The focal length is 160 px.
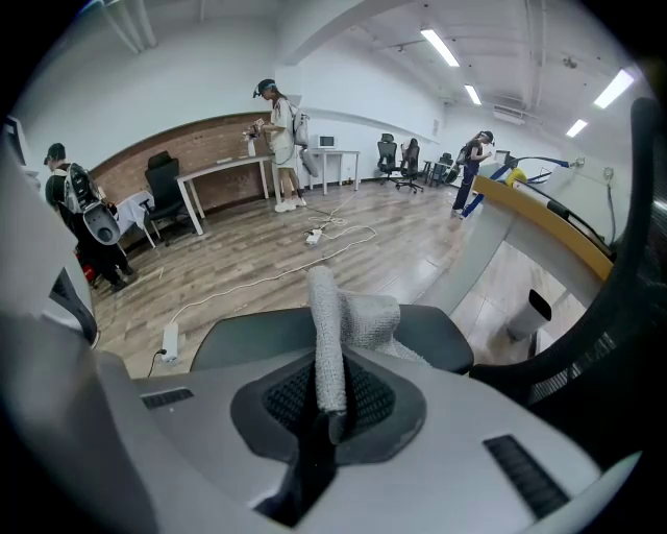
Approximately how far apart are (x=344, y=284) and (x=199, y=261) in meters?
1.355

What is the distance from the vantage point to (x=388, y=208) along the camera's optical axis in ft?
7.285

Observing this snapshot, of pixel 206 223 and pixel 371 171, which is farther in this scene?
pixel 371 171

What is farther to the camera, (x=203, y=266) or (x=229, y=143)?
(x=229, y=143)

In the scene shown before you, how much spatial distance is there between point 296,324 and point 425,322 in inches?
4.62

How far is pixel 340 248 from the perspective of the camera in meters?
1.354

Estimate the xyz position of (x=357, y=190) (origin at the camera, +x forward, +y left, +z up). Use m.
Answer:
(2.912, -0.445, 1.570)

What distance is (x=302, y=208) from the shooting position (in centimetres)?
210.1

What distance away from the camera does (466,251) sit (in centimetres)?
22.5

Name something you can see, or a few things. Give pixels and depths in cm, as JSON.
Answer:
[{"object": "cloth", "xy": [349, 313], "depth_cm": 11.9}, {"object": "armrest", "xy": [235, 339], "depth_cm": 11.3}]

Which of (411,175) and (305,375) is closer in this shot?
(305,375)

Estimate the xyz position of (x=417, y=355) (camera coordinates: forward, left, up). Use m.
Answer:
(0.113, -0.068, -0.071)

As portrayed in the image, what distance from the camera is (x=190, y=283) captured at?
998 millimetres

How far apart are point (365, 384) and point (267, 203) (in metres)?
2.691

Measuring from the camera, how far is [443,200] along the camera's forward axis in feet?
9.343

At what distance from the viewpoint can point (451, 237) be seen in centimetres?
160.1

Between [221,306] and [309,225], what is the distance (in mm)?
1173

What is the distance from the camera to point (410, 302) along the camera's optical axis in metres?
0.911
